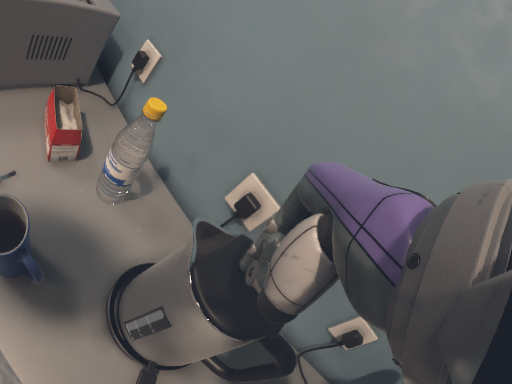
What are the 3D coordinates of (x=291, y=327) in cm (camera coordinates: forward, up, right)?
(48.7, -31.7, 8.3)

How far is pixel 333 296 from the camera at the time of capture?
1.388ft

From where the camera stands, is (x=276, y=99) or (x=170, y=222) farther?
(x=170, y=222)

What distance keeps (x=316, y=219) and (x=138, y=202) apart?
0.43 meters

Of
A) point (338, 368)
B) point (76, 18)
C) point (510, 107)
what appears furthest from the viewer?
point (338, 368)

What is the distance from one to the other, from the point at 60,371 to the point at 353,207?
1.234ft

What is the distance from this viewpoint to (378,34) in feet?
0.91

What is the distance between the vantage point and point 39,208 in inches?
10.59

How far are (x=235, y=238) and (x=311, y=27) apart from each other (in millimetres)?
349

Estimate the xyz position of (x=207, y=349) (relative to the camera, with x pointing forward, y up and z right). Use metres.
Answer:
(0.196, -0.157, -0.048)

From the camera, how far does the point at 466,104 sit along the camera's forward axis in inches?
9.66

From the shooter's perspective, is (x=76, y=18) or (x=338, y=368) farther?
(x=338, y=368)

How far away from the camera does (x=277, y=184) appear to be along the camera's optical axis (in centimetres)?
41.7

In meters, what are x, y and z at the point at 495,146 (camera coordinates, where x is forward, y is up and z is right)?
(0.235, 0.073, 0.384)

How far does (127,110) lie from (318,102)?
19.25 inches

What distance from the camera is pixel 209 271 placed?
0.639 ft

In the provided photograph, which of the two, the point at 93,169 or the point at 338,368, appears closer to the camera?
the point at 93,169

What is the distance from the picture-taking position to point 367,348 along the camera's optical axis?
0.42 m

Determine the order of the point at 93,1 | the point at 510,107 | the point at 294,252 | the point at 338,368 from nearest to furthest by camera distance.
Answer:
the point at 294,252 → the point at 510,107 → the point at 93,1 → the point at 338,368

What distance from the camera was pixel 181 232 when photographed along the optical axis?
1.557 ft

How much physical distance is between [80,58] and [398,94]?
2.184 feet

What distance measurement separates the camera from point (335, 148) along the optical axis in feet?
1.18

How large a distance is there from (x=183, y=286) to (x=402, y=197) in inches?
7.29
